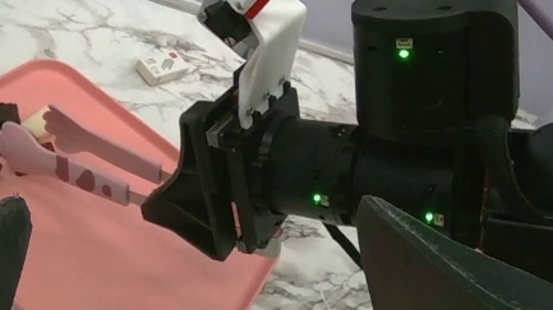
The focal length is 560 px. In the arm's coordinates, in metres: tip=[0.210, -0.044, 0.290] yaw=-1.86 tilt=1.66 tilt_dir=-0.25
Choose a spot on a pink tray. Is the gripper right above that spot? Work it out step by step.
Pink tray: at (139, 305)
Spot straight below the gripper: below the image
Error right in the image ≈ 0.064 m
Error up in the image ≈ 0.128 m
Image right, in the arm's axes = (cos(yaw), sin(yaw)) = (cos(-1.86), sin(-1.86)) = (-0.285, -0.958)
Image up, in the arm's axes = (-sin(yaw), cos(yaw)) = (0.958, -0.285)
Move = error right * image right + error up * image up = 0.064 * (-0.285, -0.958) + 0.128 * (0.958, -0.285) = (0.104, -0.098) m
New position = tip + move = (0.210, -0.044) + (0.104, -0.098) = (0.314, -0.142) m
Length of the move = sqrt(0.104^2 + (-0.098)^2) = 0.143 m
Lined up (within 0.02 m)? 0.143 >= 0.02, so no
